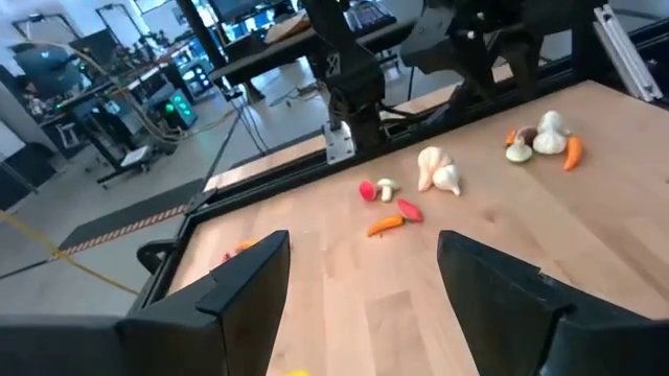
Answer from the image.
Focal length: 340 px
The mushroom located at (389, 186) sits 381 millimetres from the gripper's fingertips.
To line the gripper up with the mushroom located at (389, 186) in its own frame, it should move 63 millimetres to the right and 103 millimetres down.
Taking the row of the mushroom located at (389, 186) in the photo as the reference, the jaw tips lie below it.
